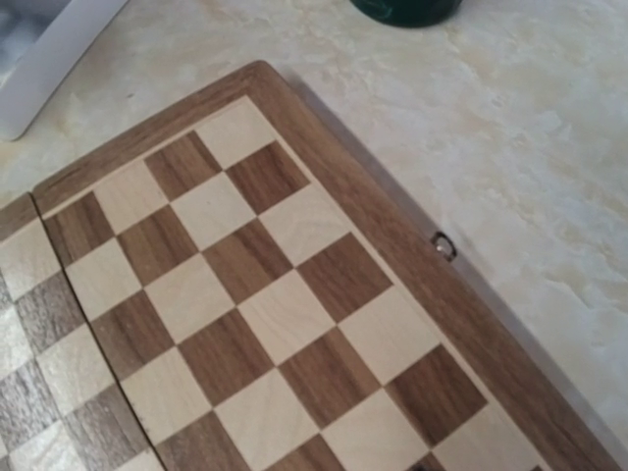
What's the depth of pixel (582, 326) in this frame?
0.219m
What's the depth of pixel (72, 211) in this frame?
0.230m
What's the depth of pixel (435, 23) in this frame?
0.304m
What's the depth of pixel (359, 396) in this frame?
0.188m
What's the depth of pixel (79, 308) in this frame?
0.209m
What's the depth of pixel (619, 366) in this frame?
0.209m
